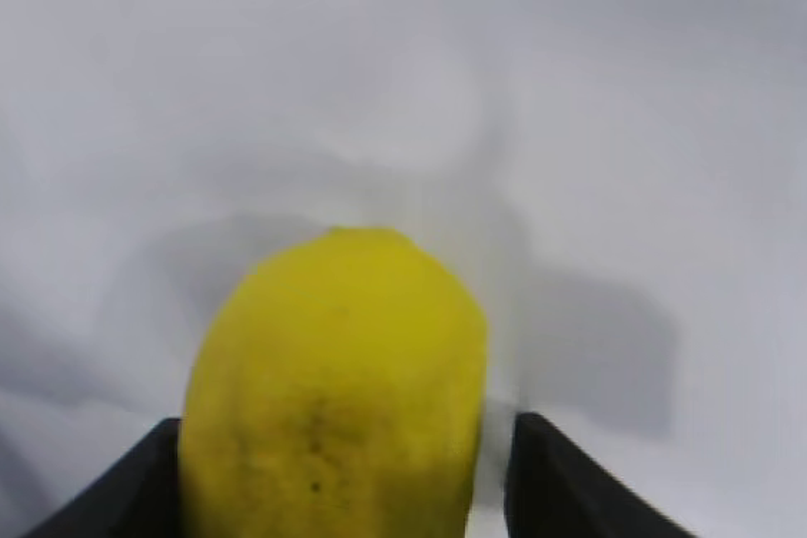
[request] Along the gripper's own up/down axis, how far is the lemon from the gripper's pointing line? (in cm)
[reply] 2.3 cm up
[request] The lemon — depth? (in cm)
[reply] 8.7 cm
